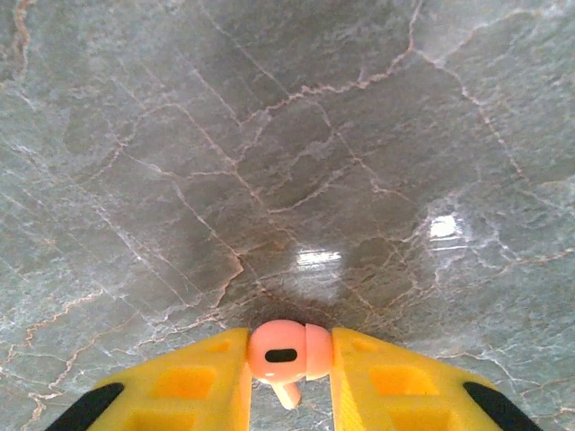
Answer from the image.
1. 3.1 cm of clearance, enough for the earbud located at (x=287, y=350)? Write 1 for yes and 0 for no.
1
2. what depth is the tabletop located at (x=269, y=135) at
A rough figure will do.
About 7 cm.
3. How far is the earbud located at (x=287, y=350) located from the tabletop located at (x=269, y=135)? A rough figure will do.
About 5 cm.
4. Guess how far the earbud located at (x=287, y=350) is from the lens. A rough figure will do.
About 9 cm.
